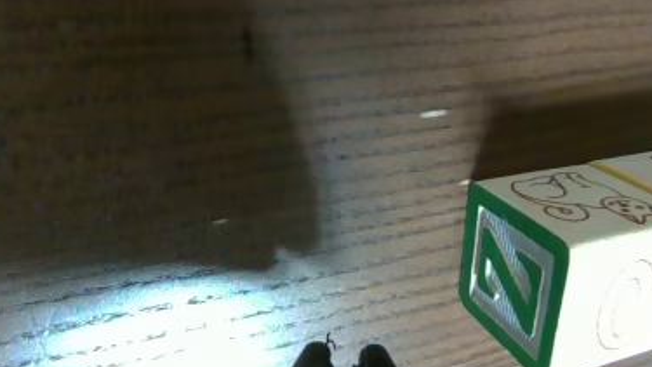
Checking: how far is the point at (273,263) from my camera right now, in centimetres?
Its depth is about 10.8 cm.

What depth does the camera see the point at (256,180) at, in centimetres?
The point at (256,180) sits about 10.0 cm away.

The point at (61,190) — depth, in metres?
The depth is 0.090 m.

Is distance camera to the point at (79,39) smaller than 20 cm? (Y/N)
Y

